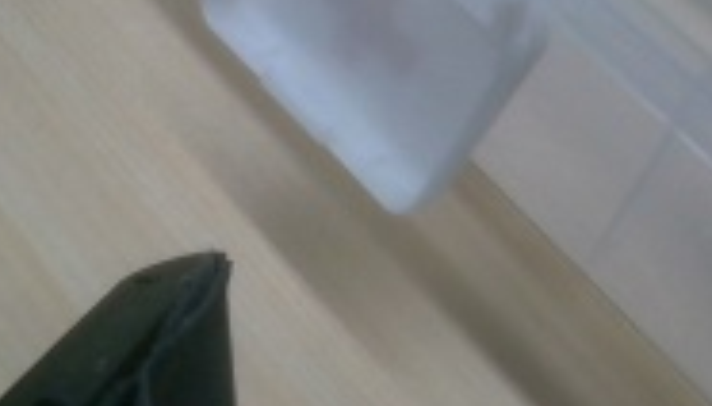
[request] Tell me the distance from the viewpoint to the spot at pixel (522,404).
[reply] 204 millimeters
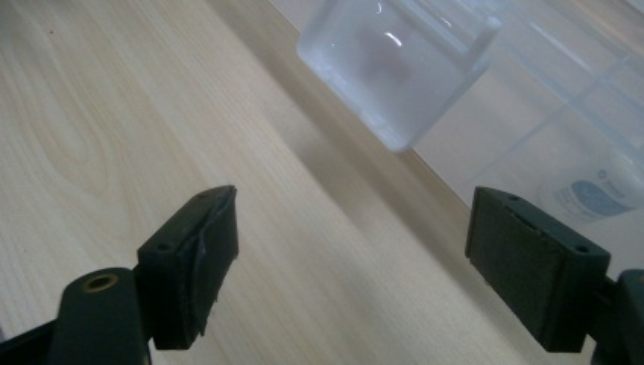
[request] Tell me the distance from the viewpoint to the spot at pixel (416,323).
[reply] 160 millimeters
